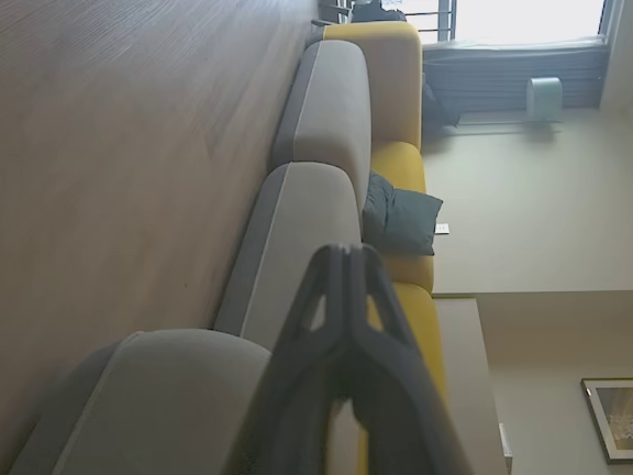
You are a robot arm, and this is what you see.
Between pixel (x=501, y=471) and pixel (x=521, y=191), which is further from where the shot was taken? Pixel (x=521, y=191).
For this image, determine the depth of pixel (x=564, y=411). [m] Approximately 2.24 meters.
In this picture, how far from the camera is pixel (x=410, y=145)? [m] Approximately 2.93 meters.
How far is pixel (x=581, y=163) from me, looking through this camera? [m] Approximately 3.10 meters.
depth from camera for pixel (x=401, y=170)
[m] Approximately 2.70 meters.
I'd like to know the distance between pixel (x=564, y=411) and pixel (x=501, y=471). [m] Approximately 0.65 meters.
